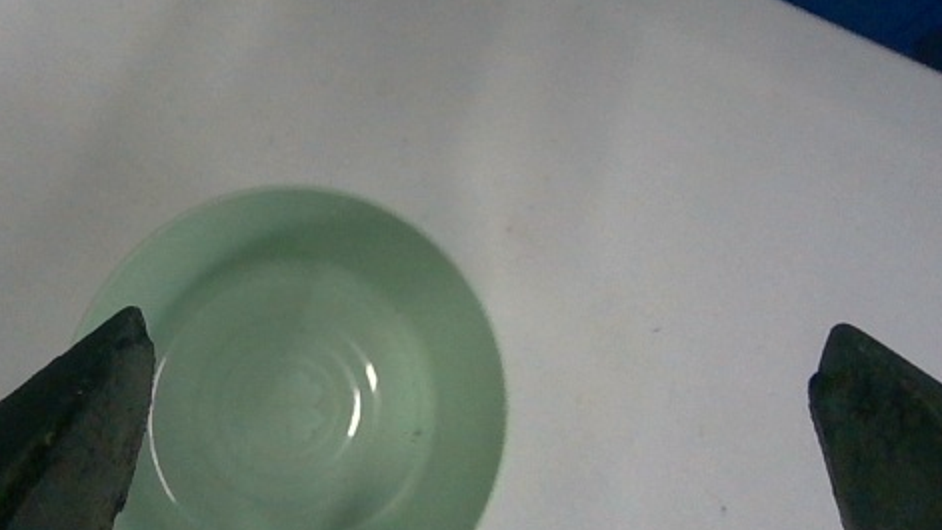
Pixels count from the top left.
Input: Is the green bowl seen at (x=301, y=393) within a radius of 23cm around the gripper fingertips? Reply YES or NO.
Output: YES
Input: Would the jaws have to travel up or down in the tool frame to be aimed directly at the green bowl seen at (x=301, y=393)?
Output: down
